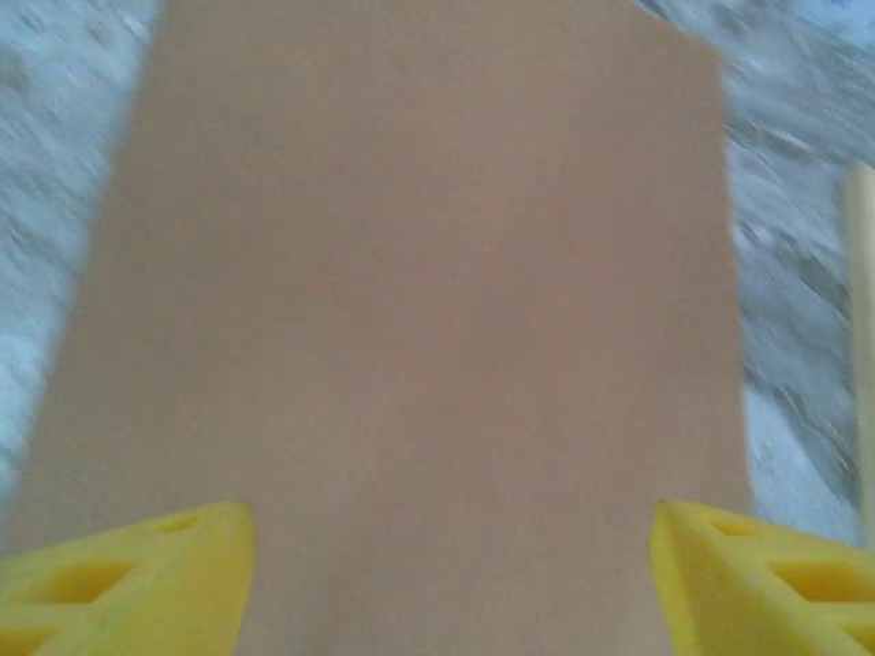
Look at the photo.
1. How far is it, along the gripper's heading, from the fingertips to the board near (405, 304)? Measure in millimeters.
130
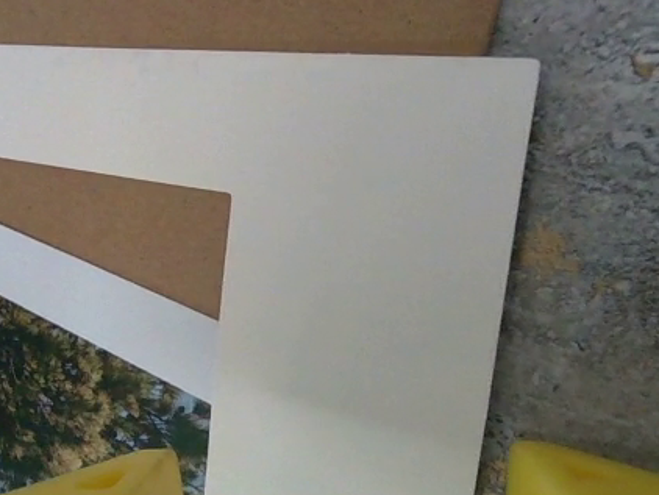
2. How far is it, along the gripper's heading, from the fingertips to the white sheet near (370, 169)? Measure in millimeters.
25
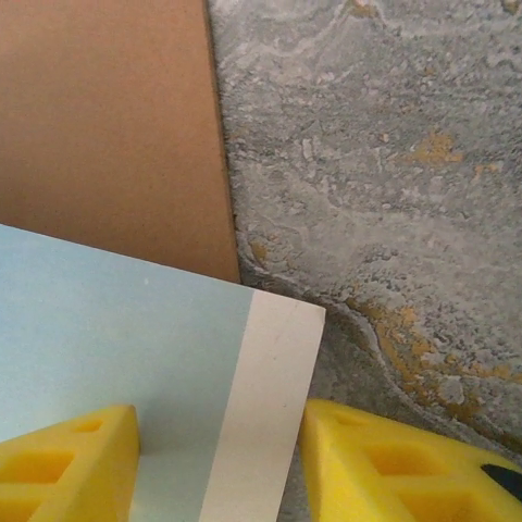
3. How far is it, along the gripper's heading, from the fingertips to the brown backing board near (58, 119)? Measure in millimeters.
117
